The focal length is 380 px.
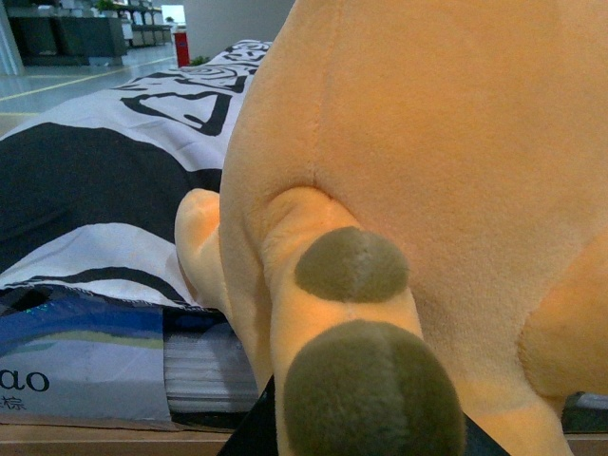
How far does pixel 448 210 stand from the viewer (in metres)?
0.085

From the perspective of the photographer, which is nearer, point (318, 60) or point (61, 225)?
point (318, 60)

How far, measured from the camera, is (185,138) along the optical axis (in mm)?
226

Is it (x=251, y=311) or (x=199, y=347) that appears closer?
(x=251, y=311)

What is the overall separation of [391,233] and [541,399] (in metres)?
0.063

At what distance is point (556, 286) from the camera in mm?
93

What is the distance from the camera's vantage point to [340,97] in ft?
0.286

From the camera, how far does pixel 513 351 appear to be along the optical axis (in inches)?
3.79

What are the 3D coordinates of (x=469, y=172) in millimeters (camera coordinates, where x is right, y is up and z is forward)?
(37, 13, 84)

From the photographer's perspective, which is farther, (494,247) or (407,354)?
(494,247)

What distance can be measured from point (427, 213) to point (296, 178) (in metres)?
0.032

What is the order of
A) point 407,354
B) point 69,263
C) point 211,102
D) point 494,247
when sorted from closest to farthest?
point 407,354
point 494,247
point 69,263
point 211,102

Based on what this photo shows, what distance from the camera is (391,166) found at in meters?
0.086

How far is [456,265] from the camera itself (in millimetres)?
88

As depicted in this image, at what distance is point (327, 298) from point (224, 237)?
57 millimetres

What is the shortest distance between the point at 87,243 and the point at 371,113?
15.1cm

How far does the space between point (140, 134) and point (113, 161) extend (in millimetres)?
28

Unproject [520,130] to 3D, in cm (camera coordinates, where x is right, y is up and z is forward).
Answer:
(4.8, 2.3, 8.4)

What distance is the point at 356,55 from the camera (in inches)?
3.38

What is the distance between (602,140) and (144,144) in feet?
0.684

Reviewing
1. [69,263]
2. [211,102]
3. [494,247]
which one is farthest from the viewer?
[211,102]

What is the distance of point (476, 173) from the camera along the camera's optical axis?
0.084m

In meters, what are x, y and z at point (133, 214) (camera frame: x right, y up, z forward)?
(-0.085, 0.009, 0.188)
